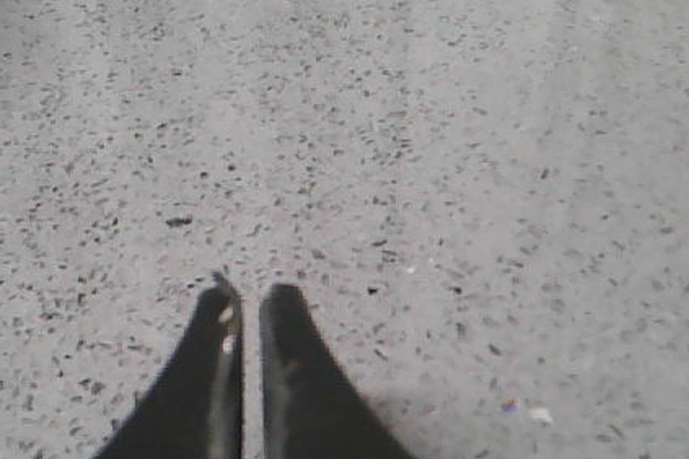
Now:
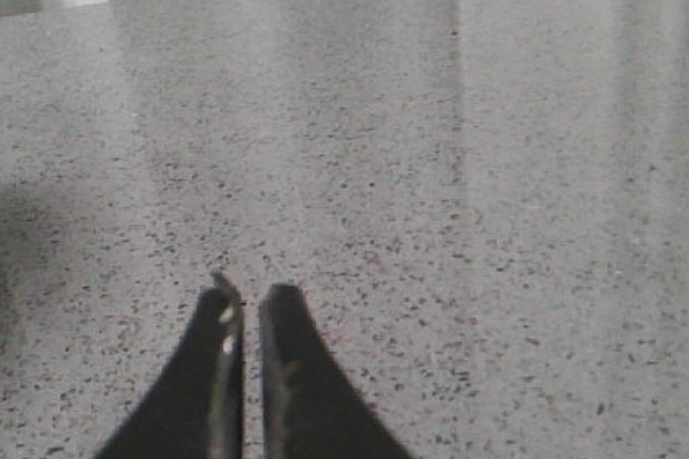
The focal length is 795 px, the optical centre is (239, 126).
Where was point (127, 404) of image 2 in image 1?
[49, 166]
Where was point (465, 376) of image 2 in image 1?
[406, 143]
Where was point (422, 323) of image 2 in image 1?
[366, 93]
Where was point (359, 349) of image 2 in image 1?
[298, 117]
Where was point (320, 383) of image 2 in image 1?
on the gripper
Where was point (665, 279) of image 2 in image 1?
[621, 54]
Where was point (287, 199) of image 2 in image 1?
out of view
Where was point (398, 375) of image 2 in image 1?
[337, 141]
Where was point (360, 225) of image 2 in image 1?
[307, 0]
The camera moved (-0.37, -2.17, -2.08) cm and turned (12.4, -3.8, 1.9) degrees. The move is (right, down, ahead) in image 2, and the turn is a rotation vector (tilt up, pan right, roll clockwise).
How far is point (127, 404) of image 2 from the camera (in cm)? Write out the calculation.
In image 1: (49, 166)
Lens distortion: small
With the camera's turn undone = (49, 166) rotated by (-12.4, 3.8, -1.9) degrees = (103, 347)
Disparity in y = 347 - 404 = -57 px
Pixels from centre = 347 - 126 = 221 px
Depth = (focal length · move down - pixels from centre · move ahead) / disparity = (795 · (-2.17) - 221 · (-2.08)) / (-57) = (-1725.15 - (-459.68)) / (-57) = -1265.47 / (-57) = 22.2 cm
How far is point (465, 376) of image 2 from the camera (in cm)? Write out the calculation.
In image 1: (406, 143)
Lens distortion: small
With the camera's turn undone = (406, 143) rotated by (-12.4, 3.8, -1.9) degrees = (471, 314)
Disparity in y = 314 - 376 = -62 px
Pixels from centre = 314 - 126 = 188 px
Depth = (focal length · move down - pixels from centre · move ahead) / disparity = (795 · (-2.17) - 188 · (-2.08)) / (-62) = (-1725.15 - (-391.04)) / (-62) = -1334.11 / (-62) = 21.5 cm
